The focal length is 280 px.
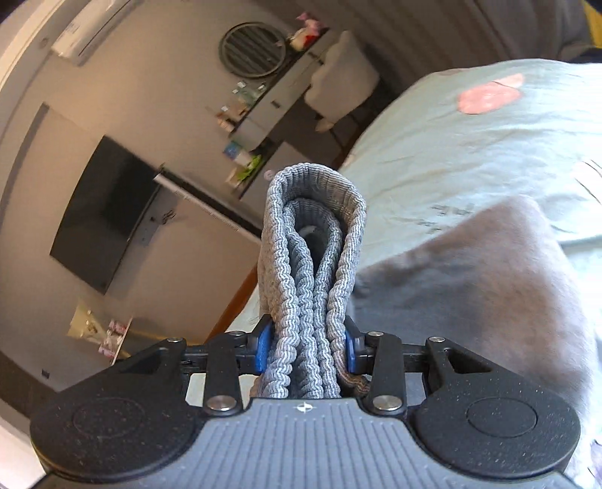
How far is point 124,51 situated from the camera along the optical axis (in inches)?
44.40

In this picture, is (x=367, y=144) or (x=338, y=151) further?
(x=338, y=151)

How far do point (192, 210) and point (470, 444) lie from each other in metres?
1.845

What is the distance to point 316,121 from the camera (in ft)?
4.552

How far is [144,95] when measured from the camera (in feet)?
4.256

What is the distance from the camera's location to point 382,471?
0.036 m

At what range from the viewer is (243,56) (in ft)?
4.458

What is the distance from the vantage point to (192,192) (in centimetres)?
143.0

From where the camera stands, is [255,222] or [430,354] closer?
[430,354]

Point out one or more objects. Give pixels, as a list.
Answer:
- stacked elastic waistband (314, 233)

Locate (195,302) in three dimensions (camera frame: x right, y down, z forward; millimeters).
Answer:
(-802, 361, 1869)

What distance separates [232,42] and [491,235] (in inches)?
71.12

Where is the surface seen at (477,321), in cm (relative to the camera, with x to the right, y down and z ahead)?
(13.6, 5.4, 18.5)

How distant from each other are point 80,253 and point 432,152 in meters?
2.022

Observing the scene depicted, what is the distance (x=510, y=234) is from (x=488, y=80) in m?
0.331

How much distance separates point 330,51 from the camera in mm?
968

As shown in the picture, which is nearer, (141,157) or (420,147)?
(420,147)

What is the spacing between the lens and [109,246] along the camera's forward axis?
4.905ft
